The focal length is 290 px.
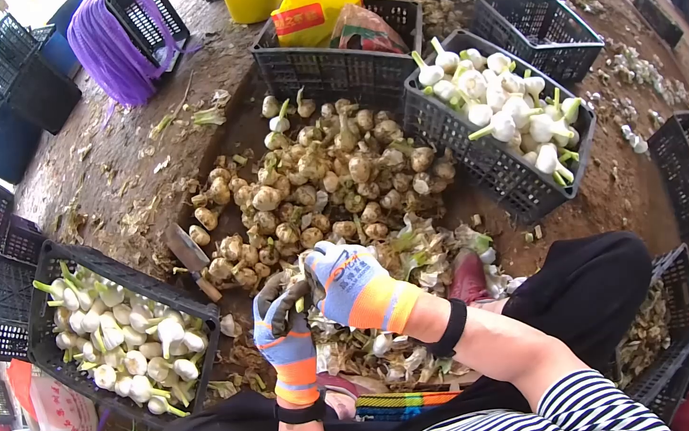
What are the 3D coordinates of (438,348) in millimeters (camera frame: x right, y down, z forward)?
(107, 151, 297)

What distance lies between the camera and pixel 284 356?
306mm

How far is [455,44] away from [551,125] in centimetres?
31.8

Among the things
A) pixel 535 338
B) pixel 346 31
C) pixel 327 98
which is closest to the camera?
pixel 535 338

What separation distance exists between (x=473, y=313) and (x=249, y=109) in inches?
34.04

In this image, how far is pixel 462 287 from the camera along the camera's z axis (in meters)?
0.59

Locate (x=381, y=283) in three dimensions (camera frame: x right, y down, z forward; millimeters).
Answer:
(40, 75, 316)

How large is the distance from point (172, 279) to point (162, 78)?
27.94 inches

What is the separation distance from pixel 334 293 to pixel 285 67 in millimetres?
659

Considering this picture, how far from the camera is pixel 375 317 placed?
0.978ft

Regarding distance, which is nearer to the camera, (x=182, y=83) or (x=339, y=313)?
(x=339, y=313)

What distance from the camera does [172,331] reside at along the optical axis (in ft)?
1.44

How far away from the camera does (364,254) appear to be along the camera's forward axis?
336 millimetres

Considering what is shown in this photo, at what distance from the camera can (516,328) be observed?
10.82 inches

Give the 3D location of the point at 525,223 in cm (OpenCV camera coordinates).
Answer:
(47.0, 2.1, 65.8)

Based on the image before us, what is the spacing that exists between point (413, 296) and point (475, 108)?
436 mm

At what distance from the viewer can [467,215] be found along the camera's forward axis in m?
0.71

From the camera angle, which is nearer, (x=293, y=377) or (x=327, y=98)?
(x=293, y=377)

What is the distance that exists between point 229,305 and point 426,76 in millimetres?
724

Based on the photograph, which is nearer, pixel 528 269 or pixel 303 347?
pixel 303 347

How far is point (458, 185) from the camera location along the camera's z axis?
2.338 feet

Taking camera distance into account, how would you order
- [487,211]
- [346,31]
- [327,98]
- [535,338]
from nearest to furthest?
[535,338] → [346,31] → [487,211] → [327,98]

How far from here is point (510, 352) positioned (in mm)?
262
